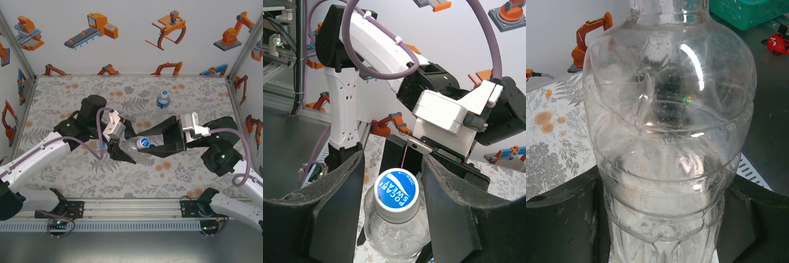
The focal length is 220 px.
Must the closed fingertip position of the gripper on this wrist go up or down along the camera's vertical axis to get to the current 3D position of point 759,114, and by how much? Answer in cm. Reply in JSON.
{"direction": "up", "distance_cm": 5.9}

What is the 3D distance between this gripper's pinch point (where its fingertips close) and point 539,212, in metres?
0.100

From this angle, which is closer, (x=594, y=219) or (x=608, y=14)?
(x=594, y=219)

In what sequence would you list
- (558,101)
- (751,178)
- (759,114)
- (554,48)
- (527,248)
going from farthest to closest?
(554,48) > (558,101) > (759,114) > (751,178) > (527,248)

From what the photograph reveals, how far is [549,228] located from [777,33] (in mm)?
751

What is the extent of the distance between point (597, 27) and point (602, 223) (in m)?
0.669

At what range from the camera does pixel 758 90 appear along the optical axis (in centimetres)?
55.5

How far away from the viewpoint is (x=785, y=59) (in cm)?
61.2

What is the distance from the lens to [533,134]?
0.539m

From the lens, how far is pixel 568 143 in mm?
515

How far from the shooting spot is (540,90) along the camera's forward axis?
628mm

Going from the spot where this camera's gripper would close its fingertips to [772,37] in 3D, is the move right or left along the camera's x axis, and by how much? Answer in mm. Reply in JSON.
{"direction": "right", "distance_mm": 331}

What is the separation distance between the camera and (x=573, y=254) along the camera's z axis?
77 millimetres

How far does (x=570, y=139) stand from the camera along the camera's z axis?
0.522 metres

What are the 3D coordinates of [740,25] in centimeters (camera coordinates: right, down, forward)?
(27.0, -34.7, 69.0)

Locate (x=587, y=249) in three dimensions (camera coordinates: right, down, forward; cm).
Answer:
(-2.9, 4.8, 8.7)

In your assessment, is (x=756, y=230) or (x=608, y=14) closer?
(x=756, y=230)

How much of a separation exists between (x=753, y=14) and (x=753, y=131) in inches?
16.20

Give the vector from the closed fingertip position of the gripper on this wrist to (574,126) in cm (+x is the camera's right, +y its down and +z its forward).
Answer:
(-21.3, -3.2, 39.4)

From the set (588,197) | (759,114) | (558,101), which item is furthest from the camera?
(558,101)

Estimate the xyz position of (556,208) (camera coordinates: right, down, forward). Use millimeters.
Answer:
(-30, 23, 64)

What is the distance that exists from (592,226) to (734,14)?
2.556 ft

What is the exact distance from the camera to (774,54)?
24.42 inches

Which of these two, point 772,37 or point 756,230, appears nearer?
point 756,230

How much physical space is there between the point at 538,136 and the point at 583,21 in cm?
35.2

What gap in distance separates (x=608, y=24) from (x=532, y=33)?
21.0 cm

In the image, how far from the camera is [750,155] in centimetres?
45.8
